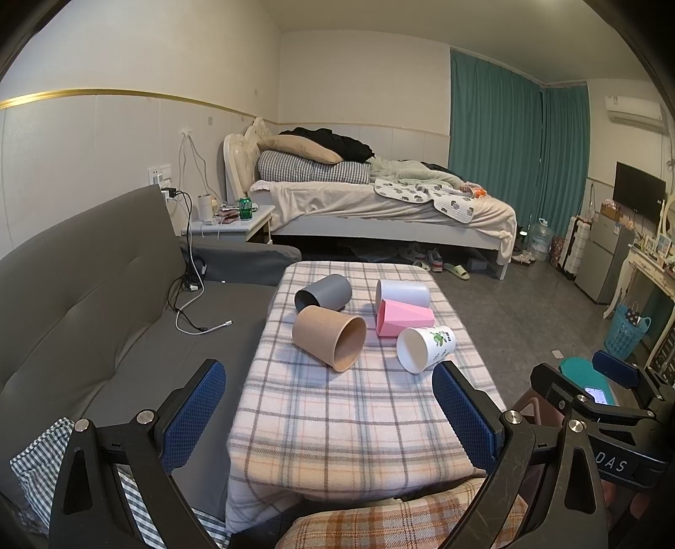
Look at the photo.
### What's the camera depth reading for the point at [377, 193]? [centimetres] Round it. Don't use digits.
One hundred sixty centimetres

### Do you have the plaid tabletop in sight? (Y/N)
Y

